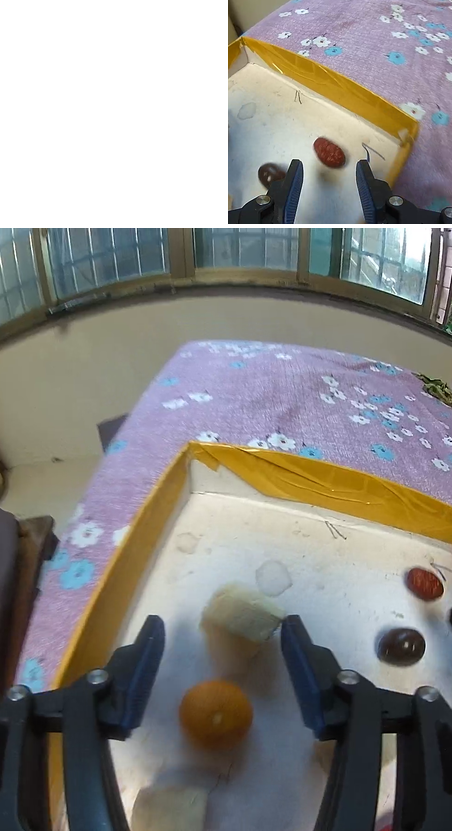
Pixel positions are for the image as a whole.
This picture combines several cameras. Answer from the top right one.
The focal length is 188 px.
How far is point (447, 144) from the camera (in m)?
0.150
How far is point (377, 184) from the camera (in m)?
0.091
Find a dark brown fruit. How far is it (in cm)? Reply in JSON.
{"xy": [270, 174], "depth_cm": 13.1}
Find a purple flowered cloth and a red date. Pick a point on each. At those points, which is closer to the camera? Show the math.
Purple flowered cloth: at (436, 40), depth ≈ 24.9 cm
Red date: at (329, 151), depth ≈ 14.9 cm
Depths: 14.9 < 24.9
Answer: red date
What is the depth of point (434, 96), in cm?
18.7
